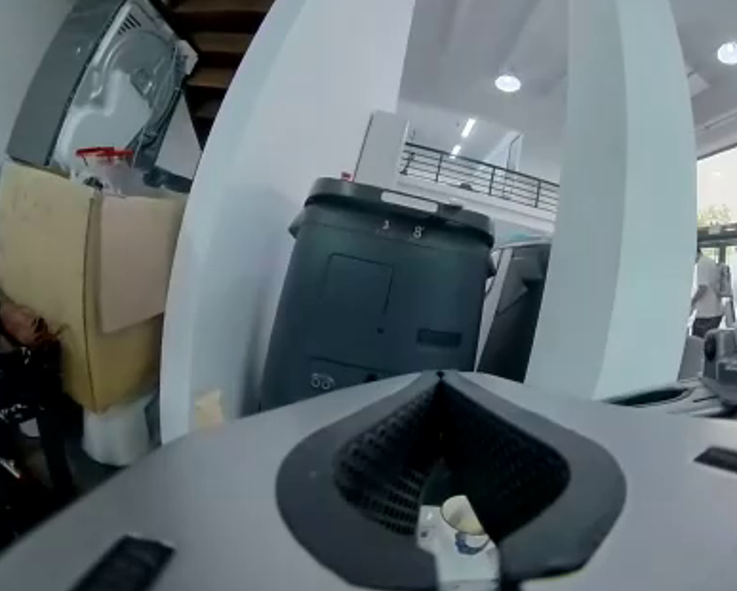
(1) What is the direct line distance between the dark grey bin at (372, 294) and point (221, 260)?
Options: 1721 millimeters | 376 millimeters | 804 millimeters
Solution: 376 millimeters
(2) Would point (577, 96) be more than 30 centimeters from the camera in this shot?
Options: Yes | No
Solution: Yes
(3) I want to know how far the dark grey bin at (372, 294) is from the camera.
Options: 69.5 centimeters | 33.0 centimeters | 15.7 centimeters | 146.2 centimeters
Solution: 69.5 centimeters
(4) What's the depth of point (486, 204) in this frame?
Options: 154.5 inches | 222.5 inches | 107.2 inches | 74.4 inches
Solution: 222.5 inches
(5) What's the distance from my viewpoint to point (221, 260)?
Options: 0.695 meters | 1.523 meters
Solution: 0.695 meters
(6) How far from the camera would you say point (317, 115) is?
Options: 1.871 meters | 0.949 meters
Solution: 0.949 meters
